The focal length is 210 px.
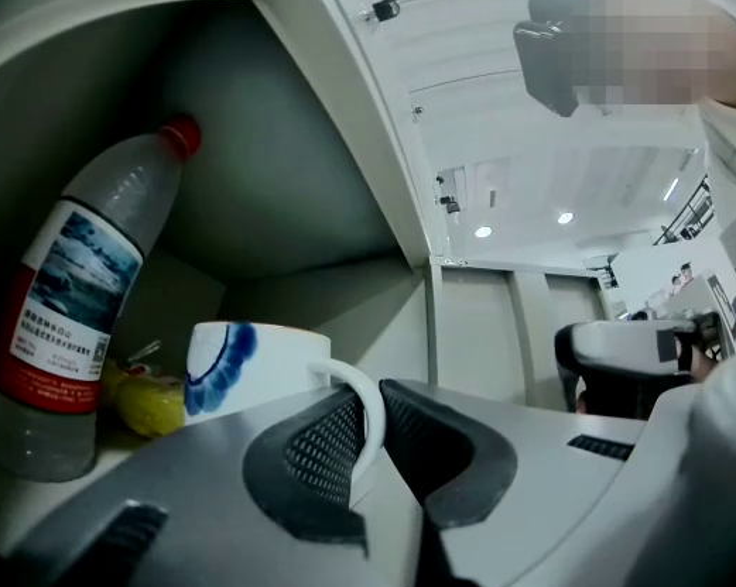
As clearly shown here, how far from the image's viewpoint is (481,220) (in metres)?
5.118

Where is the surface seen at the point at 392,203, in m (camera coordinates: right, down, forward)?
(0.018, -0.066, 0.148)

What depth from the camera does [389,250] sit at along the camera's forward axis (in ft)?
0.832

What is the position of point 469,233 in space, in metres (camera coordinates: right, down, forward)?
(2.911, -1.689, 5.598)

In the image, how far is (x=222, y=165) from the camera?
0.143 meters

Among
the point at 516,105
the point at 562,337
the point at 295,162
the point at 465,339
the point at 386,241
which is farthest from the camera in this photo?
the point at 516,105

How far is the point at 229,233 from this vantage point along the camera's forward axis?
23.0 cm

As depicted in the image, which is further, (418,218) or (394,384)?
(418,218)

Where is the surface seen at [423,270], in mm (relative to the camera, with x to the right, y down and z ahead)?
(60, -25, 225)

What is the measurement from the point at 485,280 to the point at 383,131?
0.183 meters

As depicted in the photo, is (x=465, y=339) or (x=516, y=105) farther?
(x=516, y=105)

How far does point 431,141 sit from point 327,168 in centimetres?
215.3

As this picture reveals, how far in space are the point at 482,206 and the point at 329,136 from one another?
5769 millimetres

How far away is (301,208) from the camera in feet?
0.630

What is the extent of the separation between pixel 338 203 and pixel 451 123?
2.147m

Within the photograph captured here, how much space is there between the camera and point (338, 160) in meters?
0.142

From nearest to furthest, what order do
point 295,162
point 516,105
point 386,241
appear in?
point 295,162 < point 386,241 < point 516,105

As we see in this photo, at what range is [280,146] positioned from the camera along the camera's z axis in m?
0.131

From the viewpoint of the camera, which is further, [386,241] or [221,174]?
[386,241]

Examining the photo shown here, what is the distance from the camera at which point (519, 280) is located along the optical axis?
20.1 centimetres

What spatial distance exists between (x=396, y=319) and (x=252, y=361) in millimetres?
150

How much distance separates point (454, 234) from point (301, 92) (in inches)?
250.73

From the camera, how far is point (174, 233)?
0.735 ft
